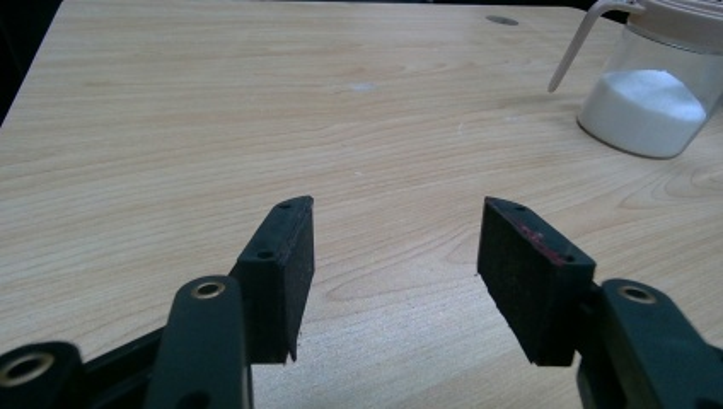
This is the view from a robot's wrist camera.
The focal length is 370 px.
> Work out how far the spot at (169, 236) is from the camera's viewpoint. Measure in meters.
0.165 m.
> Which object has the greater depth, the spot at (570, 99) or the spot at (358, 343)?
The spot at (570, 99).
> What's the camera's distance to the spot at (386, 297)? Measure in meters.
0.154 m.
